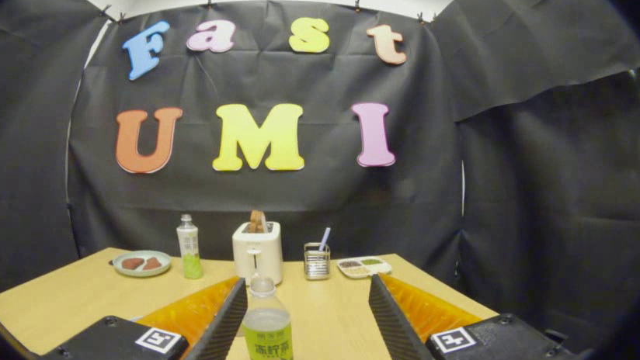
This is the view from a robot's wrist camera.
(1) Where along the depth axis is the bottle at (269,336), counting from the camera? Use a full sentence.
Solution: Looking through the camera, the bottle at (269,336) is about 20.0 cm away.
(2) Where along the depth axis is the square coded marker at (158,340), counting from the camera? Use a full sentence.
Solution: Looking through the camera, the square coded marker at (158,340) is about 5.4 cm away.
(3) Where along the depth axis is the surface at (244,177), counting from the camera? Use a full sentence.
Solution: Looking through the camera, the surface at (244,177) is about 88.6 cm away.
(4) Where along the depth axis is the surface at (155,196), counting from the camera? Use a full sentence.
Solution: Looking through the camera, the surface at (155,196) is about 80.7 cm away.
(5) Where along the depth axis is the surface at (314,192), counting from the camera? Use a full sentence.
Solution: Looking through the camera, the surface at (314,192) is about 92.2 cm away.
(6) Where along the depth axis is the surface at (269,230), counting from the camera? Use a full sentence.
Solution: Looking through the camera, the surface at (269,230) is about 73.6 cm away.
